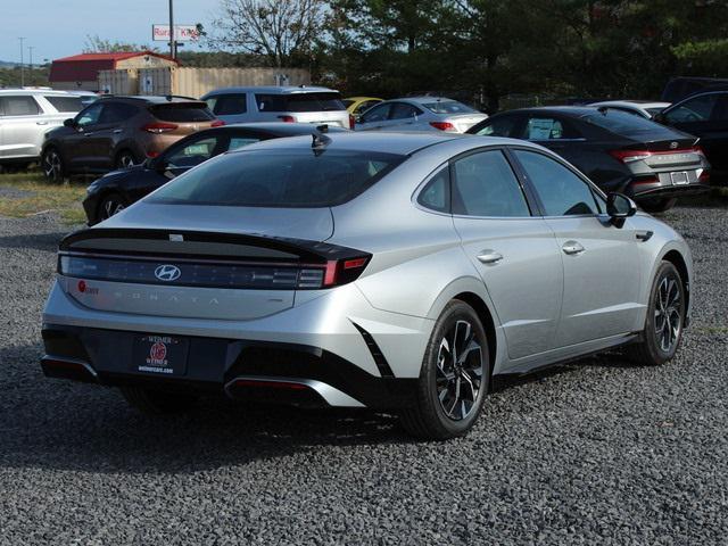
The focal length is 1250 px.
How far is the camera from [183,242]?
548cm

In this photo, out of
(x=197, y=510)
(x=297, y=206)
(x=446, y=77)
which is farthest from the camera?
(x=446, y=77)

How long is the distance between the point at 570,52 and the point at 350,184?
112ft

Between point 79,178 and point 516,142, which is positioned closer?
point 516,142

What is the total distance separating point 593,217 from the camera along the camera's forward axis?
23.8 ft

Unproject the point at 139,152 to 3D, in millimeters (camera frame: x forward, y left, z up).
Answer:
(21625, 3888, 2077)

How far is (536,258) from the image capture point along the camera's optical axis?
21.3 feet

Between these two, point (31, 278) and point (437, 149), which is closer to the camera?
point (437, 149)

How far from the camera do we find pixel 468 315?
5.92 metres

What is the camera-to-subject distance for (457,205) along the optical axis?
622cm

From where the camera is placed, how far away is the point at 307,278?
17.3 feet

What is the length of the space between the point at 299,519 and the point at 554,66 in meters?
35.6

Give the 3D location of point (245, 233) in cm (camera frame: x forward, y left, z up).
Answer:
(541, 51, 17)

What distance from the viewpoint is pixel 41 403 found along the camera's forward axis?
677 cm

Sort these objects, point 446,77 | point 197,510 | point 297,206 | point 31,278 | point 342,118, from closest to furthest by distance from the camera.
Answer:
point 197,510 < point 297,206 < point 31,278 < point 342,118 < point 446,77

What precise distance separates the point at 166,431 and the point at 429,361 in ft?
4.83

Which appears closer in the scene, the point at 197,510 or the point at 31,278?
the point at 197,510

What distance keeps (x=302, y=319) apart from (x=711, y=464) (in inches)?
76.1

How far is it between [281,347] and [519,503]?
1.17m

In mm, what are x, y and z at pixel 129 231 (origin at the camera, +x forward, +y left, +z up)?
(5660, 1064, 188)

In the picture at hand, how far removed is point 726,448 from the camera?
579 cm

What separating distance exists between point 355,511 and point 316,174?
6.27 ft

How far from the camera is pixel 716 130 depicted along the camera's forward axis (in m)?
18.7
